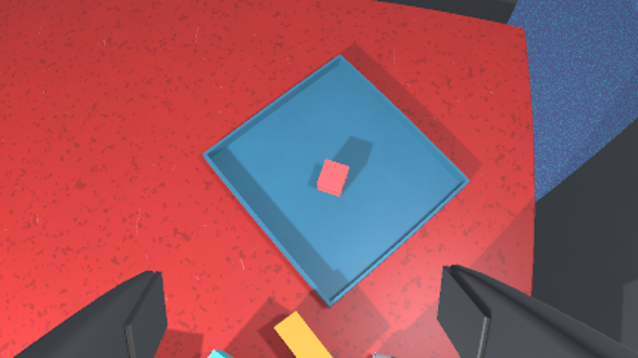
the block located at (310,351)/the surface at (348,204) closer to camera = block located at (310,351)
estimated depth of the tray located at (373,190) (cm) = 48
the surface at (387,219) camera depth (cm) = 47
